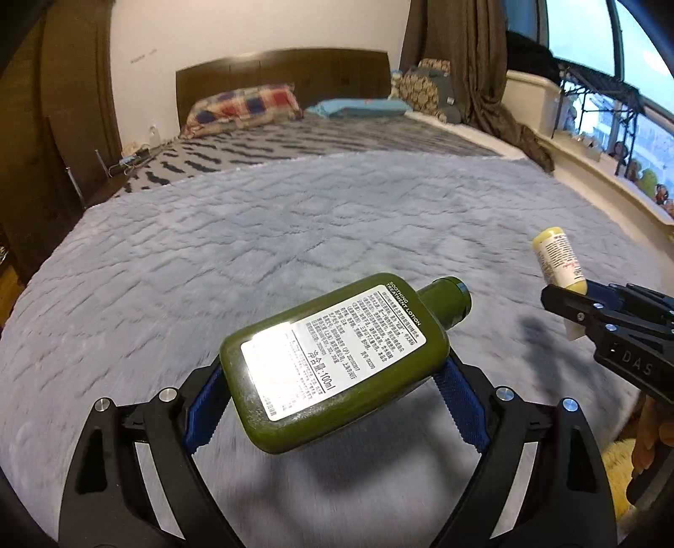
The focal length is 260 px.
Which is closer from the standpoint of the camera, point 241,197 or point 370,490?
point 370,490

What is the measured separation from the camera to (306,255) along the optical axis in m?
0.289

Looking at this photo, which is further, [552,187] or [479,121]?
[479,121]

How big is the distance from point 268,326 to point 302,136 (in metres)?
0.920

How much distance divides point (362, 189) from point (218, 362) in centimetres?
38.7

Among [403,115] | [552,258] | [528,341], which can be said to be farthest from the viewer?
[403,115]

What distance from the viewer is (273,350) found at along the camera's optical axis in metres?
0.083

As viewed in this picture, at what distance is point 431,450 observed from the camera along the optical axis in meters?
0.130

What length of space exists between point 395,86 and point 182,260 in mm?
1851

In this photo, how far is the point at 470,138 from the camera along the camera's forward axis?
3.188 feet

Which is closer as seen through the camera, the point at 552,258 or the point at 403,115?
the point at 552,258

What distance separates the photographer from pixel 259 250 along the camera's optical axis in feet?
0.980

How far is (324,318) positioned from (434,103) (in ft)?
5.491

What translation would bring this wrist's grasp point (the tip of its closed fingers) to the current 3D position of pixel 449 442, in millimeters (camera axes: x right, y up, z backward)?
(74, -77, -2)

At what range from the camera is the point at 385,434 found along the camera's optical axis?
14.2 centimetres

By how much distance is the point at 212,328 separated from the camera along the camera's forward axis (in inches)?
8.14

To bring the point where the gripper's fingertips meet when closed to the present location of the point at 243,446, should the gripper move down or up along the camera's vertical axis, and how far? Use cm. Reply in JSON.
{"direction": "down", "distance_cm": 7.9}

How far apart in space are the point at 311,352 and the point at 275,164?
0.560 metres

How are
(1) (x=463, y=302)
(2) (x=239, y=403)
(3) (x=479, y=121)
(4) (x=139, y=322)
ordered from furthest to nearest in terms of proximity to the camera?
(3) (x=479, y=121), (4) (x=139, y=322), (1) (x=463, y=302), (2) (x=239, y=403)

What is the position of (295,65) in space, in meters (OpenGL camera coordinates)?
(-0.274, 1.332, -1.276)

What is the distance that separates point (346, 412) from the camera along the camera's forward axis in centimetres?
7.2

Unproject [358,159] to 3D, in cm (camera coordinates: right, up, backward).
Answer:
(4.7, 25.2, -55.0)

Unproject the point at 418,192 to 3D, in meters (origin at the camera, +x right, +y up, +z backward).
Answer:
(0.139, 0.136, -0.416)

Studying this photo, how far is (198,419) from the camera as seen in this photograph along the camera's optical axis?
0.209 ft

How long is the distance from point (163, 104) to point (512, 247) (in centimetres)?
197.1

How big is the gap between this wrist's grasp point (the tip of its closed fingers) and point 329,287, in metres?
0.120

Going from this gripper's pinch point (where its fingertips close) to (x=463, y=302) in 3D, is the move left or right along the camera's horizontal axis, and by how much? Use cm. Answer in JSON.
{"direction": "right", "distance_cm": 5.8}
